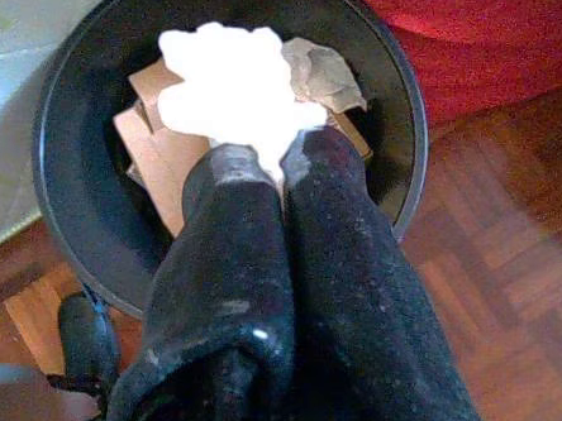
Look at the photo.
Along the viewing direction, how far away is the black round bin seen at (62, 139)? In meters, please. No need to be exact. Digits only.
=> 0.42
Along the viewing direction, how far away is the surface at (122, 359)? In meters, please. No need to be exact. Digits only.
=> 0.68
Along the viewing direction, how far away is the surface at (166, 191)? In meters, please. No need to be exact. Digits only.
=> 0.50
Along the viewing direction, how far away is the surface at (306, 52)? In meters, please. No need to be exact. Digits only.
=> 0.43
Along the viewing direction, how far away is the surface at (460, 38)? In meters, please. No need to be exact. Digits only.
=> 0.38
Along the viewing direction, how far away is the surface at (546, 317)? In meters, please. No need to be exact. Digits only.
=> 0.65
